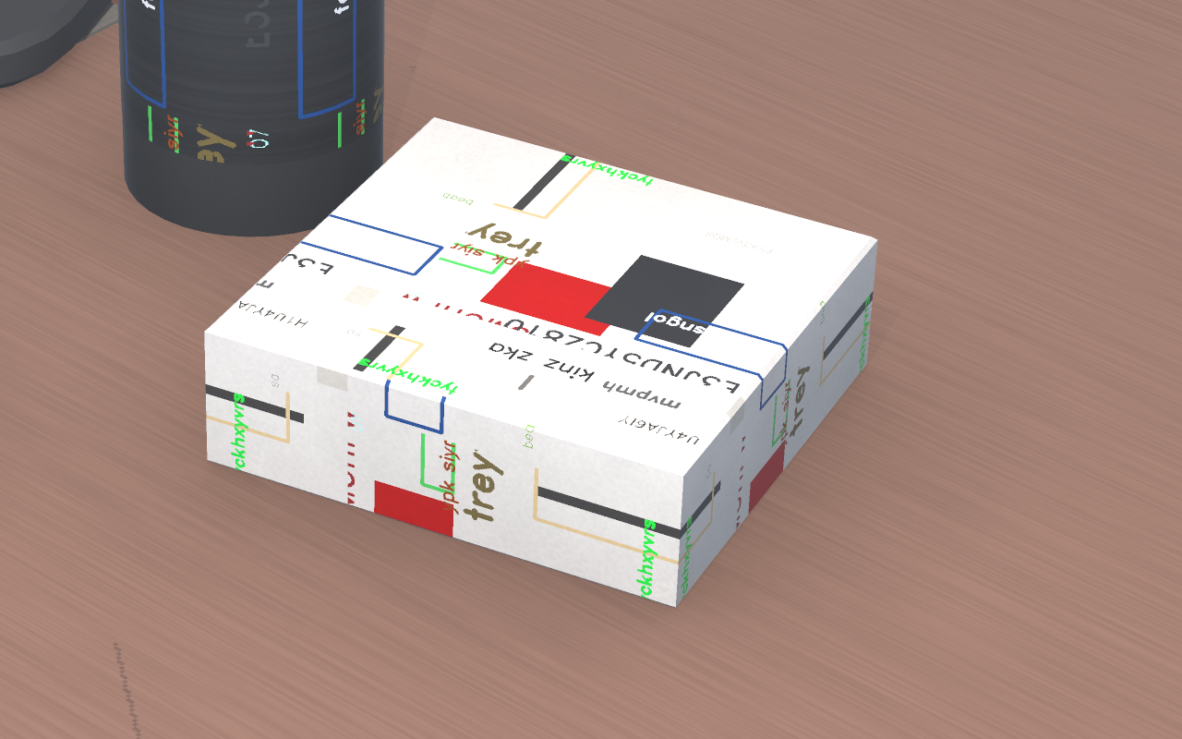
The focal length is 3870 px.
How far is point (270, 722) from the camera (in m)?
0.575
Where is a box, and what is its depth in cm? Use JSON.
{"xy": [543, 357], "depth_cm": 61.2}
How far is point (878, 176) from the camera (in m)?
0.715
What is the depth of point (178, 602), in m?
0.599
